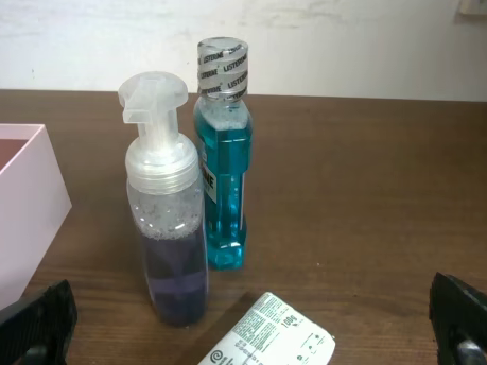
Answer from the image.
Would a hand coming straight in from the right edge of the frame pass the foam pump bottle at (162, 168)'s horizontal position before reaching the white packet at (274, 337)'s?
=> No
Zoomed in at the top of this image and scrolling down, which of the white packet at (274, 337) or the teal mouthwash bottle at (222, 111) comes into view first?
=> The teal mouthwash bottle
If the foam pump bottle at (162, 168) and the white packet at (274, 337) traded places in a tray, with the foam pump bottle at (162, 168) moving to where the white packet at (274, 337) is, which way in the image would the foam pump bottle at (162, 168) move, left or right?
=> Right
